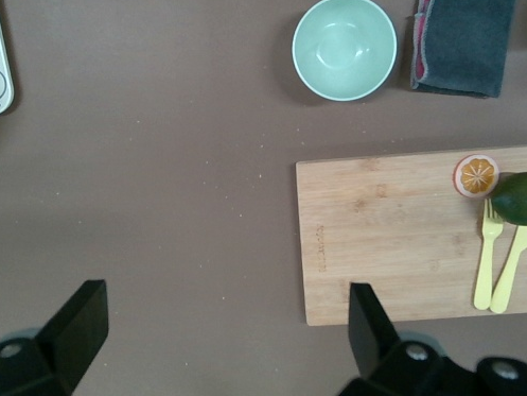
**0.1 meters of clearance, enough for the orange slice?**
yes

